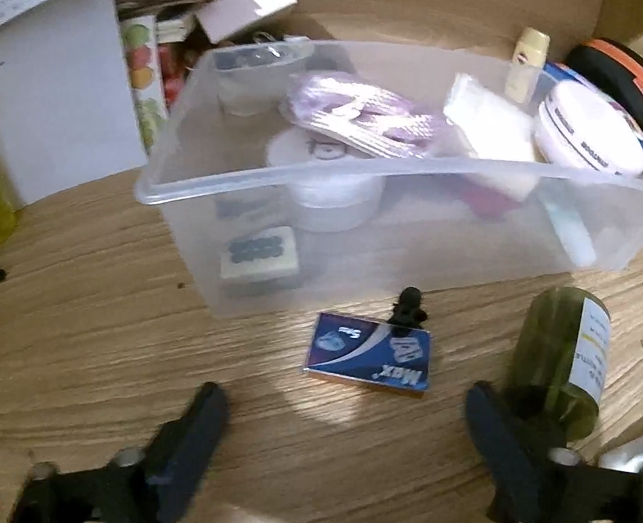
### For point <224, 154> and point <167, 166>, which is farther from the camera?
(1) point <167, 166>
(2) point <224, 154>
2

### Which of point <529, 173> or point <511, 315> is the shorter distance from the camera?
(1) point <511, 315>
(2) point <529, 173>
2

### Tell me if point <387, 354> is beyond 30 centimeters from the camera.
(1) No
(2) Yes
1

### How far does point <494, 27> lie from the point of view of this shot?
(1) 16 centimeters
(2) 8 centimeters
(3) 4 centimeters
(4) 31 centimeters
4

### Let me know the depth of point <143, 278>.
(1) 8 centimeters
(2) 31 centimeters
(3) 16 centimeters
3

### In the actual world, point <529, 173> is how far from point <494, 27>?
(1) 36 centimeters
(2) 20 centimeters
1

